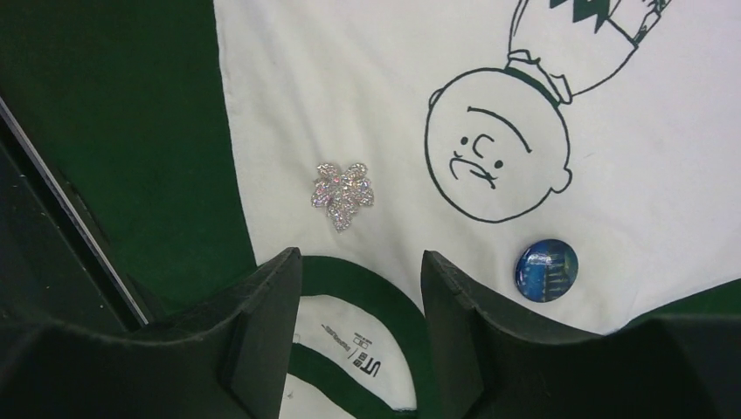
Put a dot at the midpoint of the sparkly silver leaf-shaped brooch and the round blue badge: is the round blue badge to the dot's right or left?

right

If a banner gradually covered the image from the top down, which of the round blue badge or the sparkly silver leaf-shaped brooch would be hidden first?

the sparkly silver leaf-shaped brooch

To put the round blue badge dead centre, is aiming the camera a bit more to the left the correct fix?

no

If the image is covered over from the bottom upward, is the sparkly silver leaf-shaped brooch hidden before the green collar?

no

